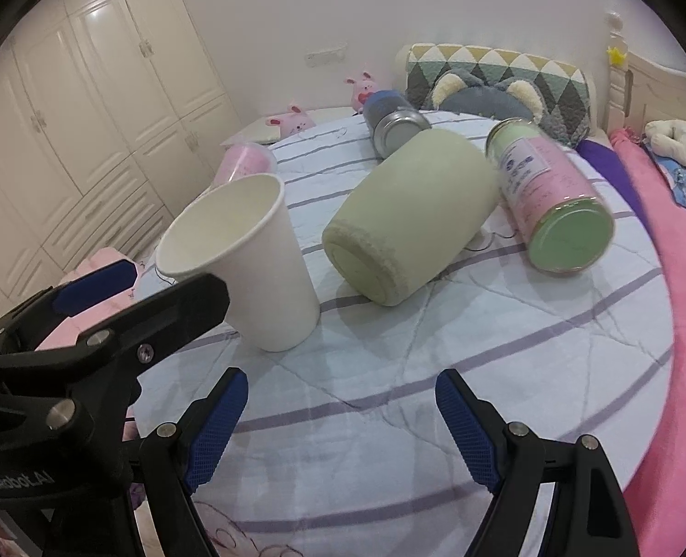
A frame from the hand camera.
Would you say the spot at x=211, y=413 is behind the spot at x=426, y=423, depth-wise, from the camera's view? no
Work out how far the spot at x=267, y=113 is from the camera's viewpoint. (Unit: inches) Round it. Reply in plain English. Its depth is about 63 inches.
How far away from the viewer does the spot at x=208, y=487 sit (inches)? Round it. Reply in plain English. 4 inches.
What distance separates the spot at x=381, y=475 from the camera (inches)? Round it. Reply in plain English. The depth is 4 inches.
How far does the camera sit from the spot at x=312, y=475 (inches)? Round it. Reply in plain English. About 4 inches from the camera.
